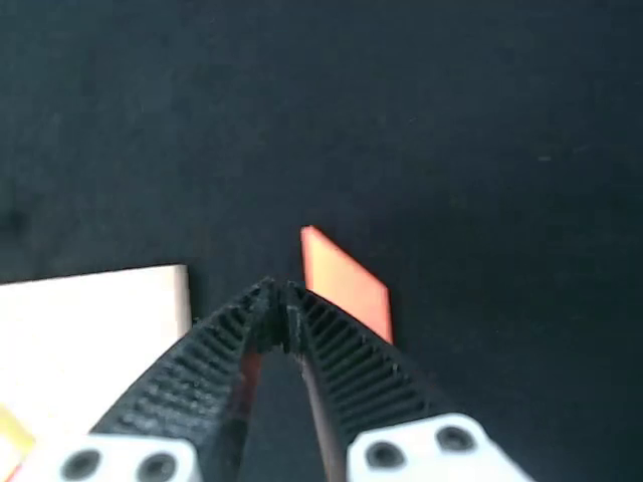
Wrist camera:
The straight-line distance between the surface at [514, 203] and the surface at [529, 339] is 47 millimeters.
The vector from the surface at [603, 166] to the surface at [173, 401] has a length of 153 millimeters.
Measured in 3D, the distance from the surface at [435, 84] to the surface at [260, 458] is 147 millimeters.
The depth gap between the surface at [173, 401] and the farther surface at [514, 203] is 72 millimeters.
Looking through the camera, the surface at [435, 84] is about 164 millimeters away.
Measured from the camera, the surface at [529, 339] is 155 millimeters away.
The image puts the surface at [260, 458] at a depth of 162 millimeters.
